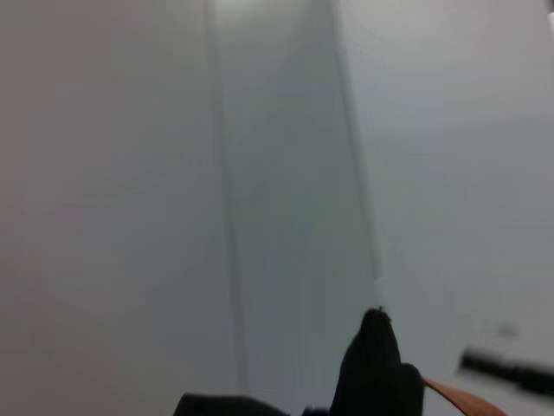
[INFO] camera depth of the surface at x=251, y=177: 0.726 meters
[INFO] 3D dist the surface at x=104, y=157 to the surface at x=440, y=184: 0.616 meters
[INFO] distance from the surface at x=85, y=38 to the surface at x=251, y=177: 0.276 meters
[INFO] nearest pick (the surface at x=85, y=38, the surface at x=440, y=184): The surface at x=85, y=38
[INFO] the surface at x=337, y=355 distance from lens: 0.801 meters
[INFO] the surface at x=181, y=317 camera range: 0.561 meters
